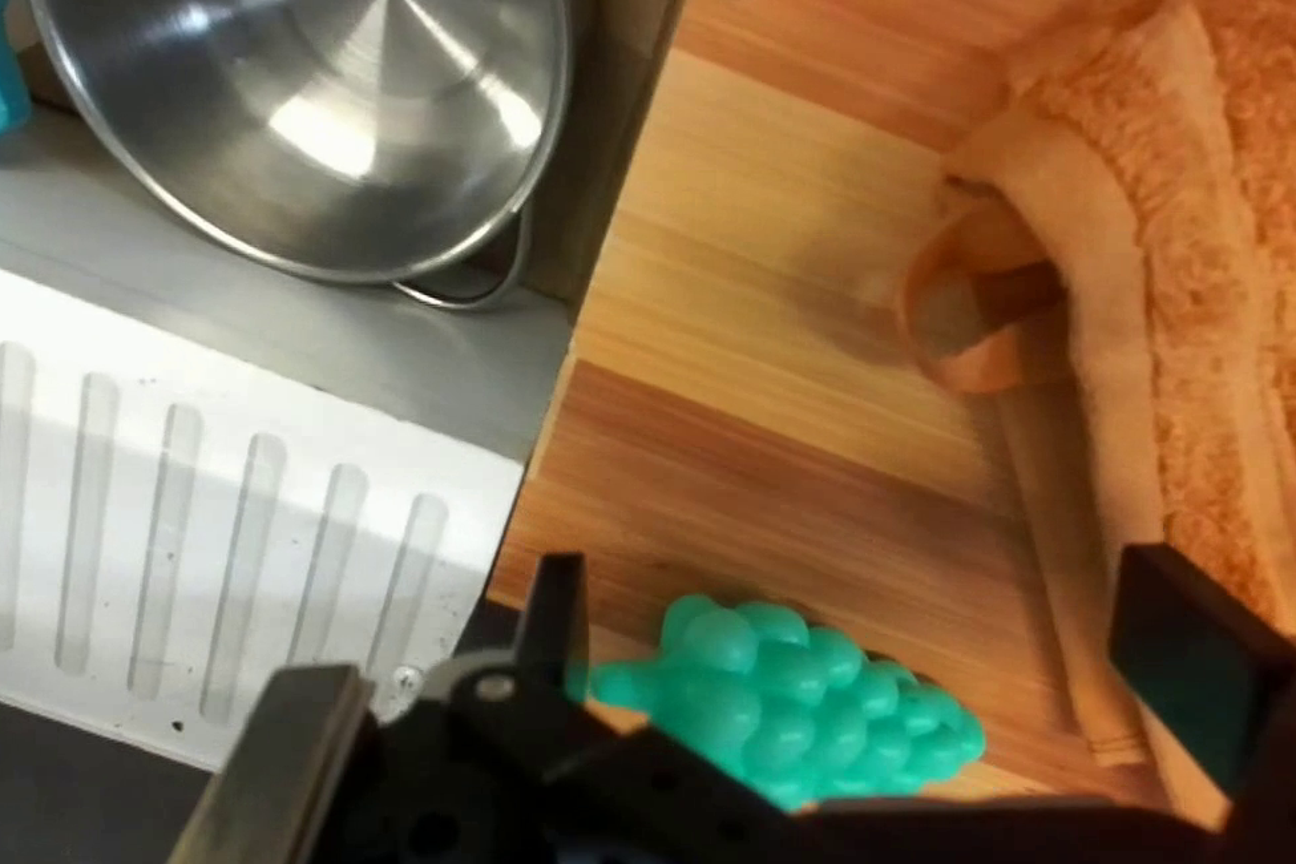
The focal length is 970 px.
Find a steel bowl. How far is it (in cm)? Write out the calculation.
Position in the image: (331, 124)
Endpoints: (104, 141), (554, 141)
Apparent size = 554 - 104 = 450 px
Real size ≈ 10.8 cm
Distance from the camera = focal length × real size / apparent size = 970 × 10.8 / 450 = 23.3 cm
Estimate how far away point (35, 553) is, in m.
0.228
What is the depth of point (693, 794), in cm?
8.8
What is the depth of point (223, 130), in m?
0.242
